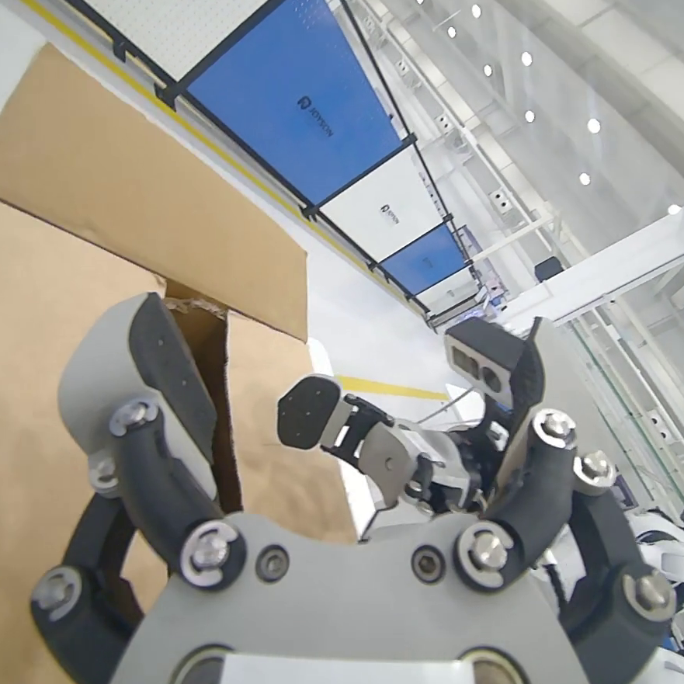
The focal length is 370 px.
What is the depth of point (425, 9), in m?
9.695
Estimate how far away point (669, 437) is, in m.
7.645
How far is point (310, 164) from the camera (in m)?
2.841
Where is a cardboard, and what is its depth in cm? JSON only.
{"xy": [68, 153], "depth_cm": 21.9}
